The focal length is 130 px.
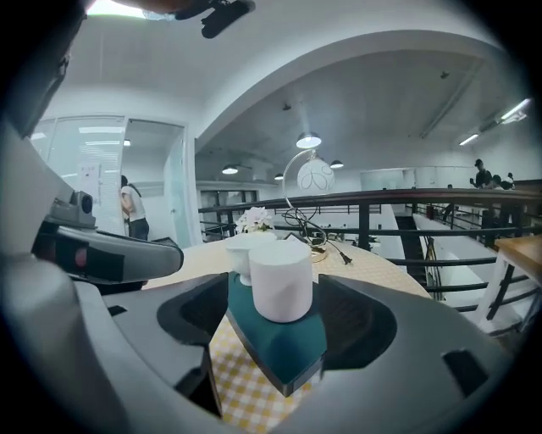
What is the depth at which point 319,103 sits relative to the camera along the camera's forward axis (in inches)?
84.72

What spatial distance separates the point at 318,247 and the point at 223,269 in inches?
13.63

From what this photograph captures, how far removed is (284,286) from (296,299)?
0.092 ft

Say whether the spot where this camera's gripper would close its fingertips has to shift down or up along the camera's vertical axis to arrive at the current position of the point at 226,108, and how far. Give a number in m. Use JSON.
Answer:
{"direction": "up", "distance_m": 1.308}

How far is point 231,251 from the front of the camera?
0.205m

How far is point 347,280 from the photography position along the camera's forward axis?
65 millimetres

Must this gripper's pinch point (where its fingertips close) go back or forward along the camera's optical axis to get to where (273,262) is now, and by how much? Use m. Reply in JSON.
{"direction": "forward", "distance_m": 0.024}

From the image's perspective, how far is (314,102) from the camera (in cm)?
213.3

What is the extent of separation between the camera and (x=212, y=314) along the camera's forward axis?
65 millimetres

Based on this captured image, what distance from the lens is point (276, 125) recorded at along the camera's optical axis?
2.937 metres

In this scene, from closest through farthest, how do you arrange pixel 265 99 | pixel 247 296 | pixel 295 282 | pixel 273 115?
pixel 295 282 → pixel 247 296 → pixel 265 99 → pixel 273 115

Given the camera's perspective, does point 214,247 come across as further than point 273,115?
No

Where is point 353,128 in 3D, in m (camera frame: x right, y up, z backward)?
(2.308, 2.450, -2.848)

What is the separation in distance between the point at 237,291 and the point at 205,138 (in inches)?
89.97

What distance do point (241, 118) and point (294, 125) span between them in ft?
4.403

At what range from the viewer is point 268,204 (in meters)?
1.022

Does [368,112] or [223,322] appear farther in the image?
[368,112]

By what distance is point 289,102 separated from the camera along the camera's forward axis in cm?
214.5

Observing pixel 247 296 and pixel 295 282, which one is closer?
pixel 295 282

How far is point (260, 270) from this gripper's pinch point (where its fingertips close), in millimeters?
29

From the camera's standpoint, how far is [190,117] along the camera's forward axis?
1.566 meters

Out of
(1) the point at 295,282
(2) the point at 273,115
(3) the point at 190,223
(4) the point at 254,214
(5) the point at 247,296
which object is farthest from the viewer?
(2) the point at 273,115

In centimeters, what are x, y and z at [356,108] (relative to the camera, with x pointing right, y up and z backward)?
(195.4, 246.2, -213.6)

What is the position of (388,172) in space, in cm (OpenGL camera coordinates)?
(438.6, 161.7, -371.5)

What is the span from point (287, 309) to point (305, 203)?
752 mm

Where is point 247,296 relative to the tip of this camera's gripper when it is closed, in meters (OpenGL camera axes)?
(-0.033, -0.083, -0.088)

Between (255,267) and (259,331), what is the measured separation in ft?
0.281
